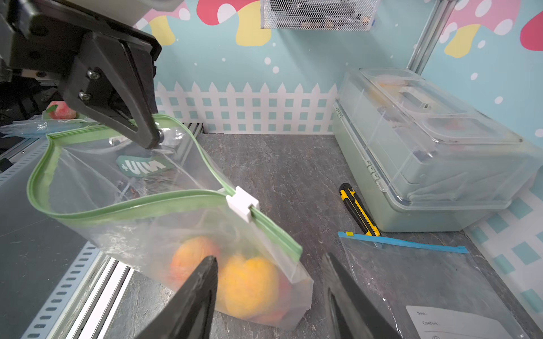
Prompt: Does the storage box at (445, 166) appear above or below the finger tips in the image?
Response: Above.

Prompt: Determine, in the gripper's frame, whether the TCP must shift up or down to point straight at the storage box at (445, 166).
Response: Down.

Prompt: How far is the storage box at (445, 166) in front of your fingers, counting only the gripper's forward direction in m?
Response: 0.212m.

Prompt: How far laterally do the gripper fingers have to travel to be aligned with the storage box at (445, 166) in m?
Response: 0.285m to the right.

